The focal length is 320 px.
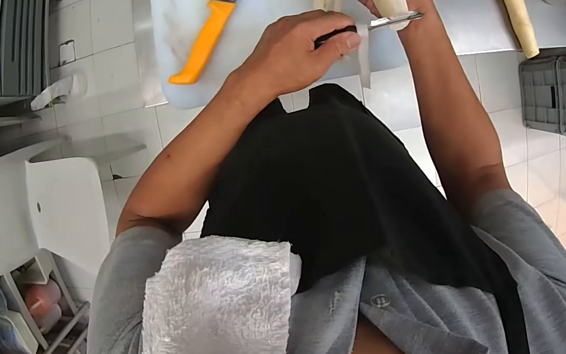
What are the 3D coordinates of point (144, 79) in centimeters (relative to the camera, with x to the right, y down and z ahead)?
(-23.6, -15.5, 48.7)

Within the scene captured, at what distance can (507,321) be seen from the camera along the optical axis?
0.530ft

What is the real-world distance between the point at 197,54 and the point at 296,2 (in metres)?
0.165

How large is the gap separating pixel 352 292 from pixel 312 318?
0.029m

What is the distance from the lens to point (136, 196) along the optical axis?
1.148ft

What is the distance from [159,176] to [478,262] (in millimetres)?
321

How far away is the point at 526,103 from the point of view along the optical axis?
4.014 feet

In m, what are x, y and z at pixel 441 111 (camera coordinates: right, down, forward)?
(0.183, -0.072, 0.336)

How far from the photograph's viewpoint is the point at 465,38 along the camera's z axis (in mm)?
457

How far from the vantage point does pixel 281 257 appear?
0.596 ft

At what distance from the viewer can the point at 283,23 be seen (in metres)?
0.306

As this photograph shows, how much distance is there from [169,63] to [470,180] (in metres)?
0.445

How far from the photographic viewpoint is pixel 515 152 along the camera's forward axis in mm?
1353

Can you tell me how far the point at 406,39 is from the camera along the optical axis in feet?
1.132

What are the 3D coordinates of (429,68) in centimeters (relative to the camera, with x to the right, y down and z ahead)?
(16.9, -12.2, 32.9)

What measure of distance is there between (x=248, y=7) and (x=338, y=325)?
41.9 cm

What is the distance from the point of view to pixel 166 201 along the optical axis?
1.124 feet

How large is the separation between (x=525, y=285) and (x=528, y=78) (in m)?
1.511
